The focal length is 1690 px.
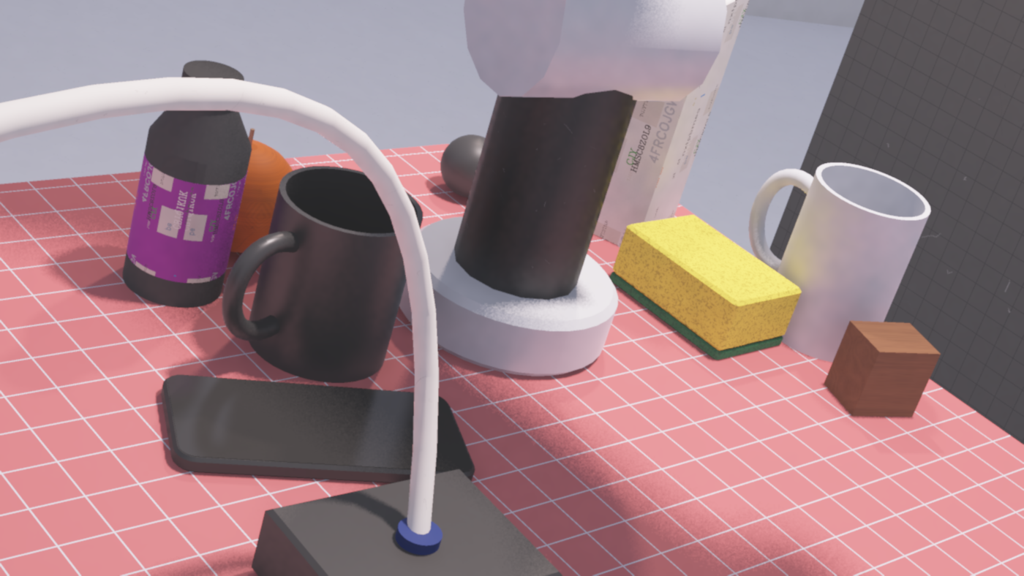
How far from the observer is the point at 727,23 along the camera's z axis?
40.38 inches

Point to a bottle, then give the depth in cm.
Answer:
(188, 201), 83.3 cm

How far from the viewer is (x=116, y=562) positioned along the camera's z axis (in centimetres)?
67.9

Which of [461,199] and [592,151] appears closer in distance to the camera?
[592,151]

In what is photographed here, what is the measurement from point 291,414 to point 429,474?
0.406 ft

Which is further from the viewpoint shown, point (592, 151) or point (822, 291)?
point (822, 291)

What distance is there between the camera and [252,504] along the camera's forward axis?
2.416ft

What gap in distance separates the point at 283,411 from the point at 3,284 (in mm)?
164

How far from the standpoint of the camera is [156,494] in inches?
28.52

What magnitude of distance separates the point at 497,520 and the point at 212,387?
0.534 feet

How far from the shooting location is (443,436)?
0.808 meters

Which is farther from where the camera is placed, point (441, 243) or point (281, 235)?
point (441, 243)

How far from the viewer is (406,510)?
27.75 inches

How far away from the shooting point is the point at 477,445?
0.825 m

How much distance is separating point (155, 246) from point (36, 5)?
283.5 centimetres

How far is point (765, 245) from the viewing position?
3.446 ft

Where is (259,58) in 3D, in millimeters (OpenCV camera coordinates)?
(-535, -486, 3575)

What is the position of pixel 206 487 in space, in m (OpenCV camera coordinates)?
(-0.134, 0.087, 0.738)
